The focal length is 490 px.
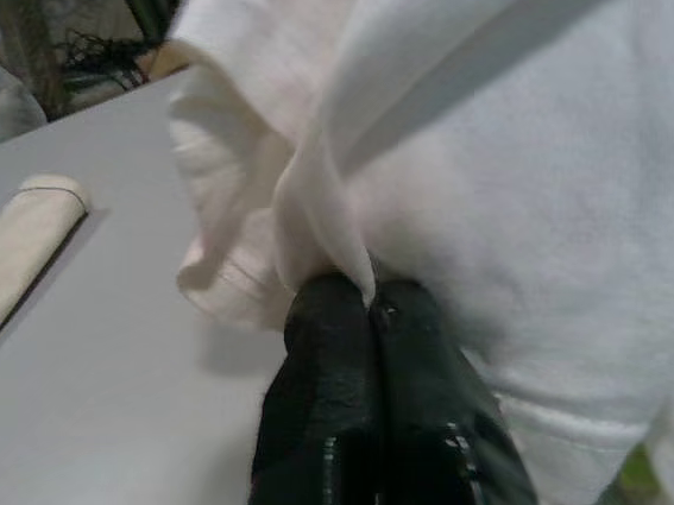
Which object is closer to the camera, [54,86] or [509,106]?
[509,106]

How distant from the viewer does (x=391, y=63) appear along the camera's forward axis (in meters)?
0.072

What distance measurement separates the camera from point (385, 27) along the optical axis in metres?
0.069

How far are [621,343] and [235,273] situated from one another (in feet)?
0.260

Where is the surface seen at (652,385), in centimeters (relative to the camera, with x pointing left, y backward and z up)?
(-5.5, -8.5, -2.3)

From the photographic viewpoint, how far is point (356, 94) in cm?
7.4

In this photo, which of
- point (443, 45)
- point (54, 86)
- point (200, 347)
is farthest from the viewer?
point (54, 86)

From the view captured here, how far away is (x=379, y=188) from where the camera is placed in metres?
0.082

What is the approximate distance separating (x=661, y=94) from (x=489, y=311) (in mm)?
44

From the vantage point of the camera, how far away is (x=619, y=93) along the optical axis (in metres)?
0.079

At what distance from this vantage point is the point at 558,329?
8.4 centimetres

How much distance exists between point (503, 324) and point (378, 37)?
0.051 meters

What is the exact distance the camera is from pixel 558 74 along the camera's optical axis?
7.9 cm

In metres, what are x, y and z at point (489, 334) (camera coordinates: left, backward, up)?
(-0.027, -0.086, -0.015)

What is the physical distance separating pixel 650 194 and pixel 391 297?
4.6cm

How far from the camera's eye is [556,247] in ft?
0.268

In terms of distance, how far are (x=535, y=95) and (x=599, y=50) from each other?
12mm

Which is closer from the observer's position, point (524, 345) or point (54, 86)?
point (524, 345)

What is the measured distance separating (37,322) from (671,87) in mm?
268

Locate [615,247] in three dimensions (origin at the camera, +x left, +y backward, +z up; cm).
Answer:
(-4.6, -8.2, 0.1)

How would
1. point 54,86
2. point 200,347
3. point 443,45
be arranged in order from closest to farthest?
point 443,45, point 200,347, point 54,86

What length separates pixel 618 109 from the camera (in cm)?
7.9

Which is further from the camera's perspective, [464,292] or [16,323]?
[16,323]
